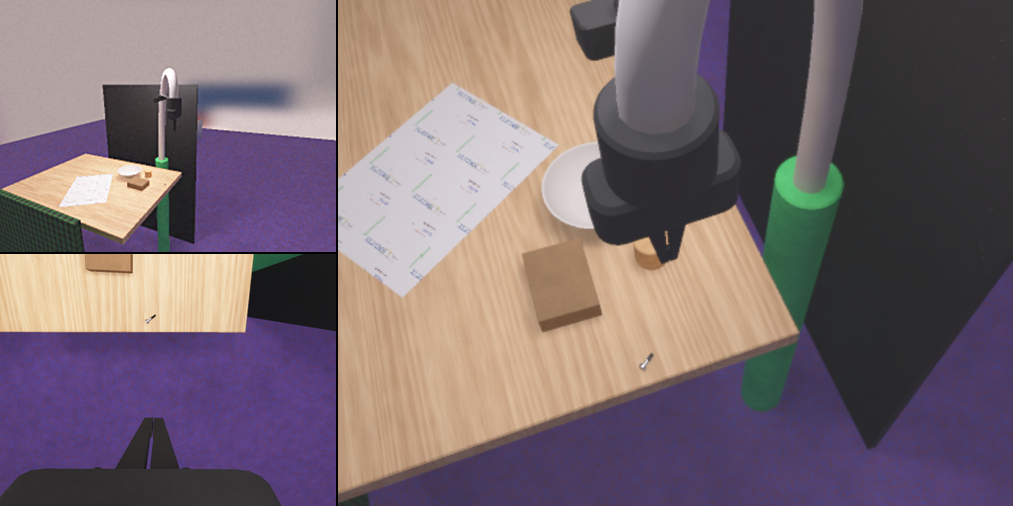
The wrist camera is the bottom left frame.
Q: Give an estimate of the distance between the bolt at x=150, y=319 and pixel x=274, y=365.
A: 40.5 inches
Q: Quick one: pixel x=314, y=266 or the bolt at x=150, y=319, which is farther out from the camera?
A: pixel x=314, y=266
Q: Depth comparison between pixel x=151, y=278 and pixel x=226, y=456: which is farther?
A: pixel x=226, y=456
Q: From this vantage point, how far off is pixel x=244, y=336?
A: 47.6 inches
